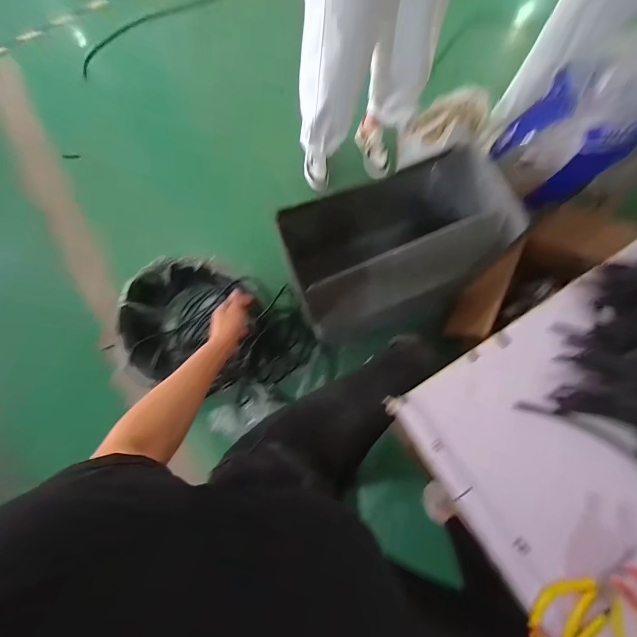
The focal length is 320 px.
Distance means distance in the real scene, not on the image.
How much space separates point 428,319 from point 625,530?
2.751ft

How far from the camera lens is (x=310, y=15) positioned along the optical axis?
77.7 centimetres

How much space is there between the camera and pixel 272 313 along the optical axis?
116.4 cm

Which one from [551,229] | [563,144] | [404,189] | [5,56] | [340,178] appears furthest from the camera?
[5,56]

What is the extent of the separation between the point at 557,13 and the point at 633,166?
0.525 m

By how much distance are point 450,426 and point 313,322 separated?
44.0cm

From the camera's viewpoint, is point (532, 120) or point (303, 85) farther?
point (303, 85)

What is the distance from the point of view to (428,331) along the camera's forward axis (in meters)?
1.196

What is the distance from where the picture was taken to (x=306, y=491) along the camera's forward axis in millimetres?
471

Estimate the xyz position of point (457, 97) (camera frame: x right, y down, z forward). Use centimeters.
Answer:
(47.1, -74.8, 108.0)

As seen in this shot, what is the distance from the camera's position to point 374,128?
128.1 centimetres

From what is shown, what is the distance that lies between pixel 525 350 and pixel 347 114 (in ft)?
3.043

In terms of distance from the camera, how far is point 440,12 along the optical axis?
807mm

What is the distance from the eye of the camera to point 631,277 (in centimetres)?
44.4

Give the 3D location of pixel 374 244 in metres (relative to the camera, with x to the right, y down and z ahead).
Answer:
(0.214, -0.284, 1.220)

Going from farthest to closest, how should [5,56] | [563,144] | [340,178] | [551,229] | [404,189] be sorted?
[5,56] → [340,178] → [404,189] → [551,229] → [563,144]

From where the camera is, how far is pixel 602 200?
115.9 cm

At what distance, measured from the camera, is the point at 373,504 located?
1.009m

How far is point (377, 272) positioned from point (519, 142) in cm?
49.4

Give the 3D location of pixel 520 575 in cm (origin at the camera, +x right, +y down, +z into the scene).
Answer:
(24.7, 31.4, 39.0)

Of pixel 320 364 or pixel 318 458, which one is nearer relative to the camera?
pixel 318 458

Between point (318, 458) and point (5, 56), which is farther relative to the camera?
point (5, 56)

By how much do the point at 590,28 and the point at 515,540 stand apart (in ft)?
4.030
